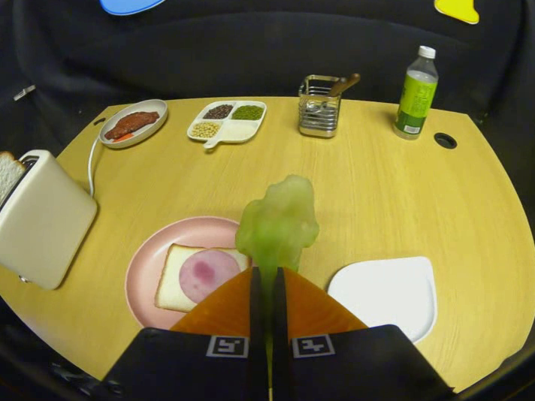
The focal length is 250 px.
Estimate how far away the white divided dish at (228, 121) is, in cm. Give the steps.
Real size: about 18.3 cm
Opposite edges: (187, 130), (264, 115)
Apparent size = sqrt((264 - 187)^2 + (130 - 115)^2) = 78 px
Depth = focal length * real size / apparent size = 250 * 18.3 / 78 = 58.7 cm
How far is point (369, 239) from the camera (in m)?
0.310
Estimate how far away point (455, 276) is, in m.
0.237
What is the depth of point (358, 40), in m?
0.523
